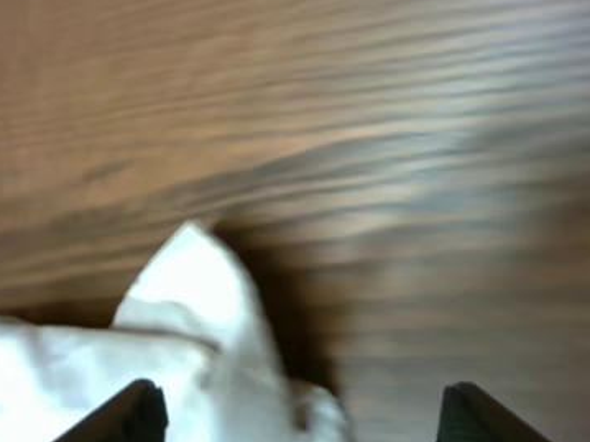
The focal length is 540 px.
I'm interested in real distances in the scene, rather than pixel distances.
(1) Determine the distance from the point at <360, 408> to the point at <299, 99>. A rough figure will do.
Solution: 4 inches
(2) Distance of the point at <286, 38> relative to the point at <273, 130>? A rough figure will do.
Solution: 1 inch
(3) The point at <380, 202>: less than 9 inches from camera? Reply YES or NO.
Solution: YES
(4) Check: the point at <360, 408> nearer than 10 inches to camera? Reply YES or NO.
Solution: YES
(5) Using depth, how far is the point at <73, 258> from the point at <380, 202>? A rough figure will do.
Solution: 5 inches
